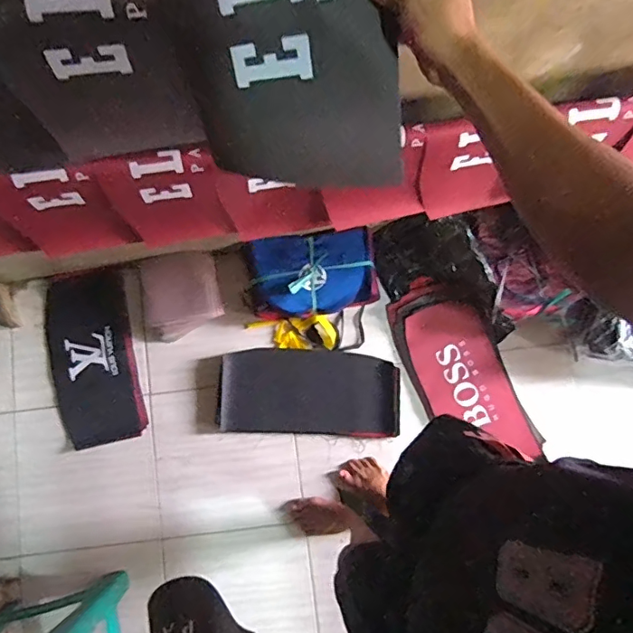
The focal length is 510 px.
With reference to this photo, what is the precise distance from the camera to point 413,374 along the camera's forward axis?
139.3 centimetres

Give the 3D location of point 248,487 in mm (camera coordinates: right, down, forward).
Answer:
(-187, 465, 1330)

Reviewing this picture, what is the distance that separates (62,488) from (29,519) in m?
0.11

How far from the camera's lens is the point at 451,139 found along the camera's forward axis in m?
0.88

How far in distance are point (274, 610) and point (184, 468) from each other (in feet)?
1.43

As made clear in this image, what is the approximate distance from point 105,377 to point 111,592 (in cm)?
55.6

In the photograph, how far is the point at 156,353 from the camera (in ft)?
4.57

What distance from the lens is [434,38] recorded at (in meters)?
0.47

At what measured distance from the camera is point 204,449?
1.35 m

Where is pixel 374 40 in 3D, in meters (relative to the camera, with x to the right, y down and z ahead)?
(0.053, -0.260, 0.503)

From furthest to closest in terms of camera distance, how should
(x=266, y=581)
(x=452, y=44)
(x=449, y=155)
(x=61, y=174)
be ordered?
(x=266, y=581)
(x=449, y=155)
(x=61, y=174)
(x=452, y=44)

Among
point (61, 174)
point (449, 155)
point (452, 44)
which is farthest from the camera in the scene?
point (449, 155)

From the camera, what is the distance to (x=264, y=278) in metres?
1.35

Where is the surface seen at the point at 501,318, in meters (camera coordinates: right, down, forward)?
(0.471, 0.013, 1.336)

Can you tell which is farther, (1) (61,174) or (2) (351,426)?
(2) (351,426)

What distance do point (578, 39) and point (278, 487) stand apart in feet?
3.69

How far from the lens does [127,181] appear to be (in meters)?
0.81

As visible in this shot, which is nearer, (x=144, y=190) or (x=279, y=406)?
(x=144, y=190)

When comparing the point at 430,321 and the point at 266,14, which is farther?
the point at 430,321

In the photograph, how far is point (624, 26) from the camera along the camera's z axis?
2.429 feet

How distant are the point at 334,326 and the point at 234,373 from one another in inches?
11.87

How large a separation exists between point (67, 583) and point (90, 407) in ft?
1.49

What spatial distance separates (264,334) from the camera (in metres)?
1.40
